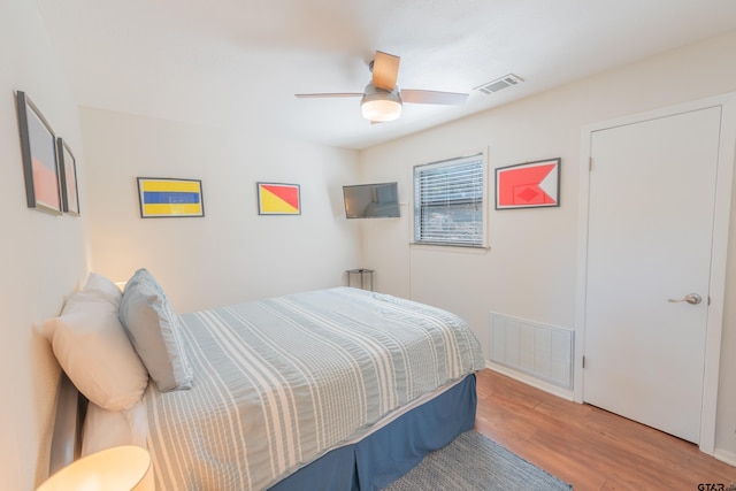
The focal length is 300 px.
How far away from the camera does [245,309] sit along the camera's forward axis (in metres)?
2.53

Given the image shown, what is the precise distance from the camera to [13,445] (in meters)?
0.67

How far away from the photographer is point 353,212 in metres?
4.09

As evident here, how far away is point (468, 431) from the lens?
2111mm

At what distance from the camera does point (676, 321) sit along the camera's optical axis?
1968mm

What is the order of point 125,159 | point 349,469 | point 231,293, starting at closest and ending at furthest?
point 349,469 → point 125,159 → point 231,293

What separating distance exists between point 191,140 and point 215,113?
48cm

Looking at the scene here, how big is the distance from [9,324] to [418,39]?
6.90ft

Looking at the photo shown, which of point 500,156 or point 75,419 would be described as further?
point 500,156

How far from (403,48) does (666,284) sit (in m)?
2.29

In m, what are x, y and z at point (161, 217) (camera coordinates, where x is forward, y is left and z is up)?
(2.98, 2.03, 0.27)

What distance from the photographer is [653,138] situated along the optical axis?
200 cm

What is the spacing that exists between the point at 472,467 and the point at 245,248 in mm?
2935

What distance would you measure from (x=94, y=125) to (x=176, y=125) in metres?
0.62

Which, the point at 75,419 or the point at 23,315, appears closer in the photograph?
the point at 23,315

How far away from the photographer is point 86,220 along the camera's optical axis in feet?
8.17

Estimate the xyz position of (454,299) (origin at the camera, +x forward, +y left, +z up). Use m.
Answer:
(3.32, -0.95, -0.59)

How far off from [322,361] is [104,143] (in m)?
2.82

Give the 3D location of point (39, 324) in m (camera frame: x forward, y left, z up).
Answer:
(1.01, 1.09, -0.26)

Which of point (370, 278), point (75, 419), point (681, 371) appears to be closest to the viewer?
point (75, 419)

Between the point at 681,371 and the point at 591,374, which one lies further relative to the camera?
the point at 591,374

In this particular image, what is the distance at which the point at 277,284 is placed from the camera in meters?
3.74

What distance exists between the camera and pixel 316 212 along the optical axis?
4070mm
